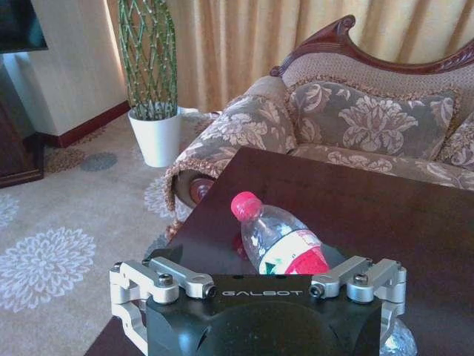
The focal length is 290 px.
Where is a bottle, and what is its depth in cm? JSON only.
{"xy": [280, 246], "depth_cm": 25.4}
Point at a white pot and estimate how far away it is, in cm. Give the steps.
Pixel: (157, 136)
Edges: (136, 138), (179, 136)
Size in the image = √((179 − 136)² + (138 − 136)²) = 43 px
Real size ≈ 26.4 cm
Depth = focal length × real size / size in the image = 290 × 26.4 / 43 = 178.0 cm
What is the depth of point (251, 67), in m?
2.134
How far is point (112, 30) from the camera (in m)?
2.284
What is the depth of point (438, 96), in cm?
119.5
